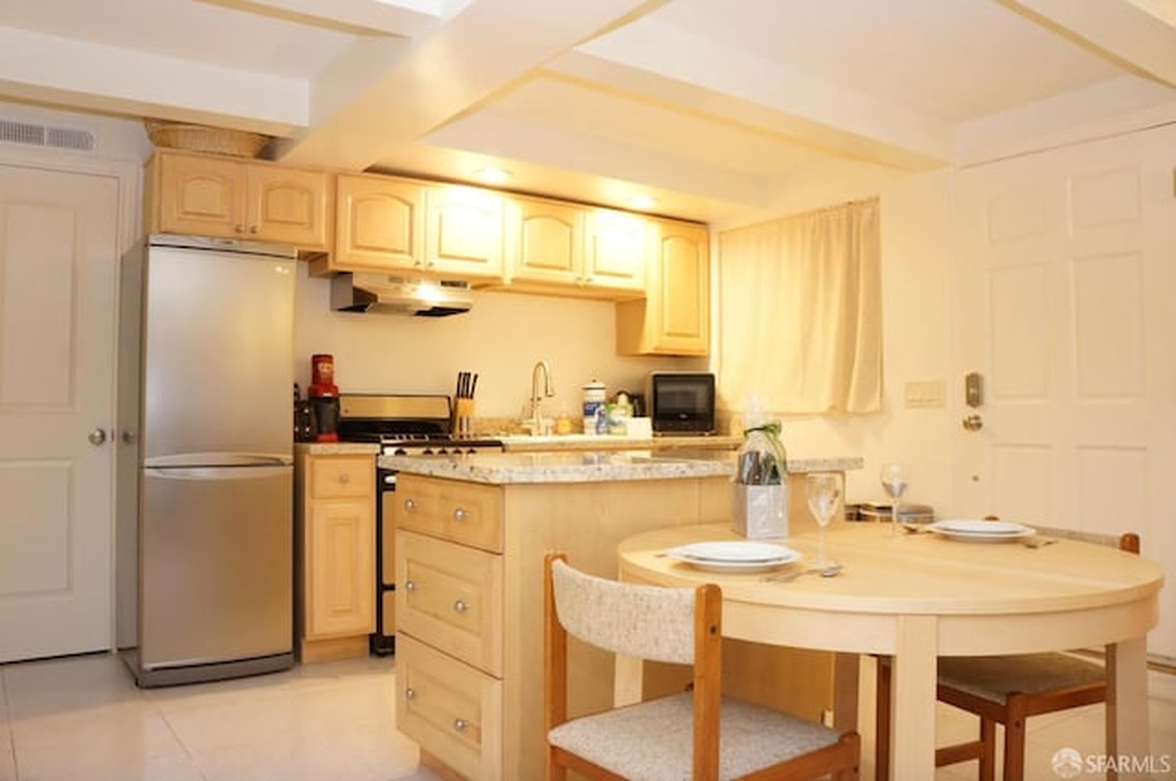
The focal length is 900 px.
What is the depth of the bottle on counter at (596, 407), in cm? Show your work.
Edges: (595, 380), (592, 434)
Real size ≈ 31.6 cm
Apparent size = √((595 − 592)² + (434 − 380)²) = 54 px
Distance from the camera = focal length × real size / apparent size = 900 × 31.6 / 54 = 526.7 cm
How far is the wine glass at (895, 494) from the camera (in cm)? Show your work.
Edges: (884, 465), (900, 531)
Real size ≈ 16.2 cm
Apparent size = √((900 − 884)² + (531 − 465)²) = 68 px
Distance from the camera = focal length × real size / apparent size = 900 × 16.2 / 68 = 214.4 cm
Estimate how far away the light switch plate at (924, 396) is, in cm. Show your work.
Edges: (904, 394), (944, 394)
Real size ≈ 19.5 cm
Apparent size = 944 − 904 = 40 px
Distance from the camera = focal length × real size / apparent size = 900 × 19.5 / 40 = 438.8 cm
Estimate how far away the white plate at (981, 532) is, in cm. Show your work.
Edges: (926, 527), (1036, 533)
Real size ≈ 26.2 cm
Apparent size = √((1036 − 926)² + (533 − 527)²) = 110 px
Distance from the camera = focal length × real size / apparent size = 900 × 26.2 / 110 = 214.4 cm
